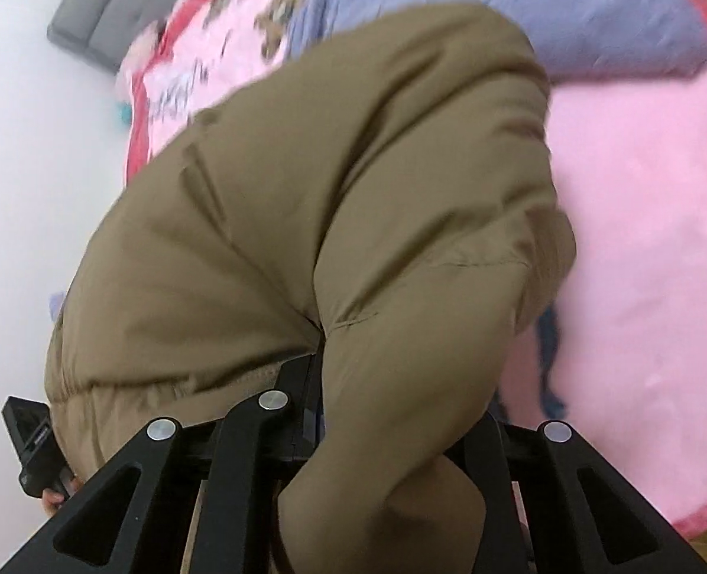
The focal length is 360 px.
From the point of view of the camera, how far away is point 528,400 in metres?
0.255

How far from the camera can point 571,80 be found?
23.6 centimetres

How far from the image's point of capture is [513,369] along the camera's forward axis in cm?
26.4

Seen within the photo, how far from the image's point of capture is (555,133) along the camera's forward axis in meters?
0.242

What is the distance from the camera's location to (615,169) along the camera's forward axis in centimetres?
20.9

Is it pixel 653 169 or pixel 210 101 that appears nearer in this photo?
pixel 653 169

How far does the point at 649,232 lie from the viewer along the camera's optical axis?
19.2 cm

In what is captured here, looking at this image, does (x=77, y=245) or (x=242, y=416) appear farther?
(x=77, y=245)

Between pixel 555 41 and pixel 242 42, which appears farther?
pixel 242 42

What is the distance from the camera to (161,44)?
101.8 cm

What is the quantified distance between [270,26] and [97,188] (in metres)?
1.013

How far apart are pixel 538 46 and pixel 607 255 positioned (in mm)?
183

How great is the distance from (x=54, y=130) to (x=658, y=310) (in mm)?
1777

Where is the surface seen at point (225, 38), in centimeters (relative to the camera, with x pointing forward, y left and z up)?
(70.1, 32.3, 60.7)

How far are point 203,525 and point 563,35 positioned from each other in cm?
36.0

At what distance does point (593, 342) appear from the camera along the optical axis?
0.228 m

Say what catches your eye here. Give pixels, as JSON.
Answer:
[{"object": "jacket", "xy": [359, 202]}]

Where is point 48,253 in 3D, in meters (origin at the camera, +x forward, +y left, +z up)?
(0.875, 1.003, 0.076)
